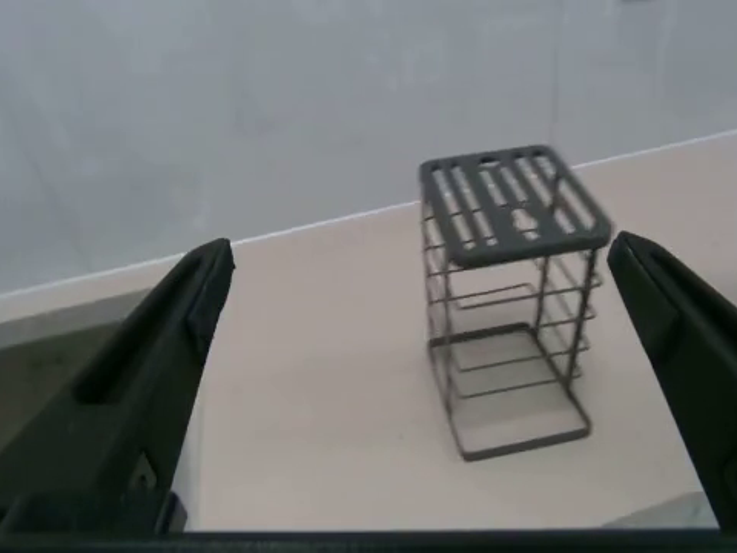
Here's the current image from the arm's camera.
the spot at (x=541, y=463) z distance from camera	0.400 m
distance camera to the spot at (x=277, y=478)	0.417 m
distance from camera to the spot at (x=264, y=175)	0.774 m
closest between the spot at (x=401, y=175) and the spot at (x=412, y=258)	The spot at (x=412, y=258)
